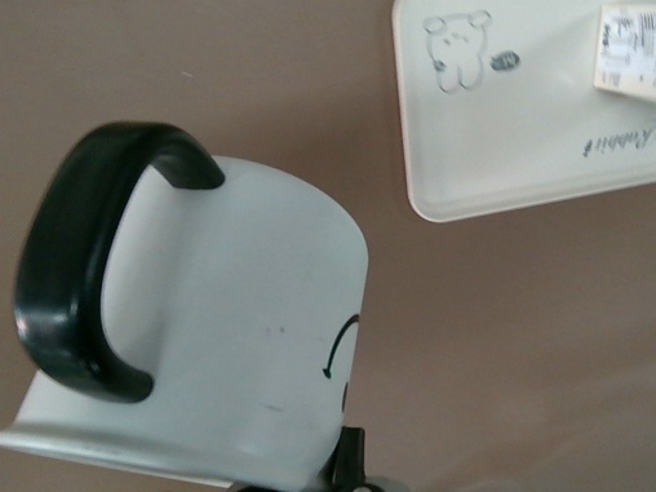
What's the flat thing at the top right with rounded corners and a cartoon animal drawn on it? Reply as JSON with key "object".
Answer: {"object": "tray"}
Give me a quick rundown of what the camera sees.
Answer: A white cup with a curved black handle is tilted in the lower left, with part of a black line drawing on its side. At the top right is a pale tray with a cartoon animal and the word Rabbit on it, holding a small box with a printed label. Both are over a plain brown surface.
Which object has the greater depth, pixel [420, 262] or pixel [296, 446]?
Answer: Pixel [420, 262] is the more distant one.
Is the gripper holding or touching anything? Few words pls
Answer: Possibly the white cup, contact unclear
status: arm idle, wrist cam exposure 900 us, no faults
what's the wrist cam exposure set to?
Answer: 900 us
